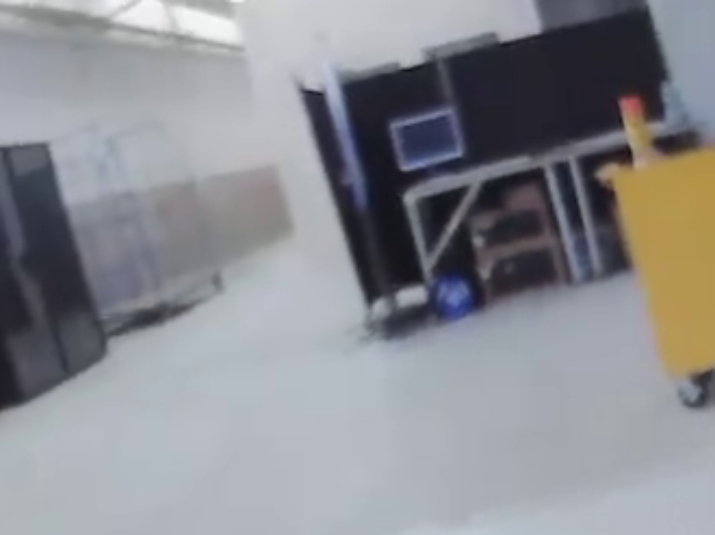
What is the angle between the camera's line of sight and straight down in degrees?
approx. 85 deg
